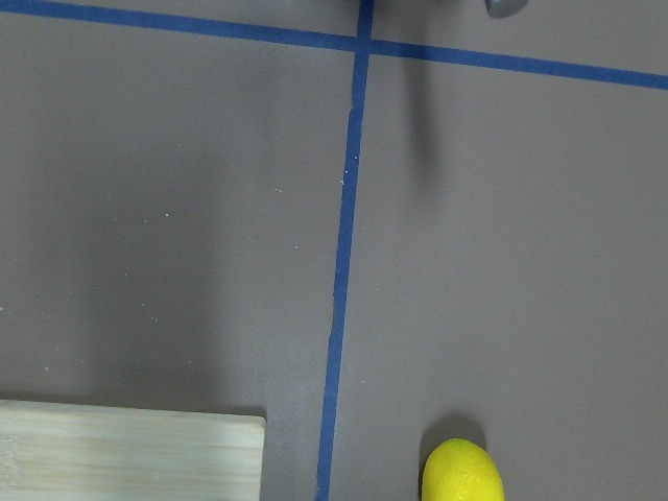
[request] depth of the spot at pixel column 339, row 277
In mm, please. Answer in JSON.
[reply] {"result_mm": 345}
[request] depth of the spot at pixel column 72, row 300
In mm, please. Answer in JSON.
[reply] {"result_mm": 332}
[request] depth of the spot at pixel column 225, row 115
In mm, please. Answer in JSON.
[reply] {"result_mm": 330}
